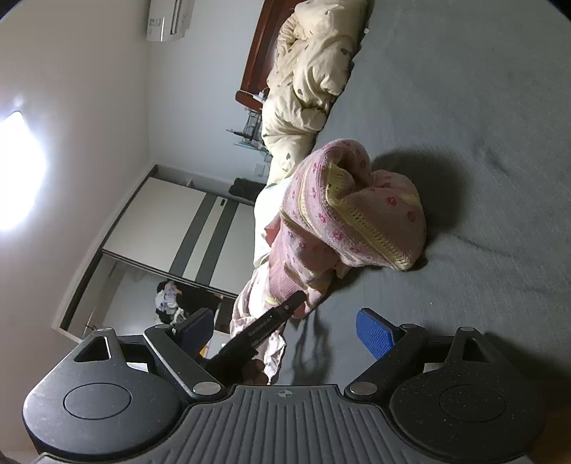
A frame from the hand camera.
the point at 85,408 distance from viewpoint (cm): 4
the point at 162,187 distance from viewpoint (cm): 256
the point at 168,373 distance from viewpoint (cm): 6
